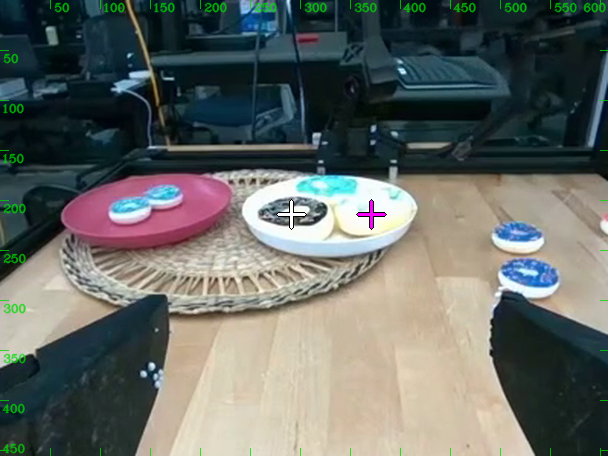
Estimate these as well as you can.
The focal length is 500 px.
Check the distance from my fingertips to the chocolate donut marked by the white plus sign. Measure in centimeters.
approx 42.0 cm
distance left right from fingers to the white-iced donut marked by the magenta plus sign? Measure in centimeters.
Looks like 7.3 cm to the right.
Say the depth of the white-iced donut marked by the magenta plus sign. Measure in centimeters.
The depth is 50.5 cm.
